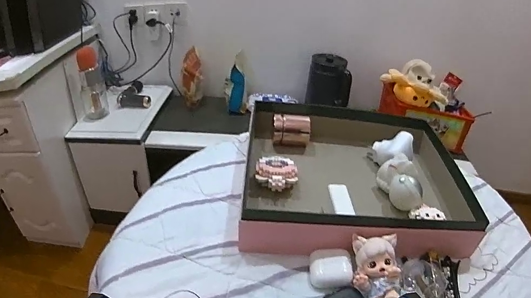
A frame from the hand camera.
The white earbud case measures 43mm across.
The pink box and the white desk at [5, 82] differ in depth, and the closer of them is the pink box.
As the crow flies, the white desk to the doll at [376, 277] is 999mm.
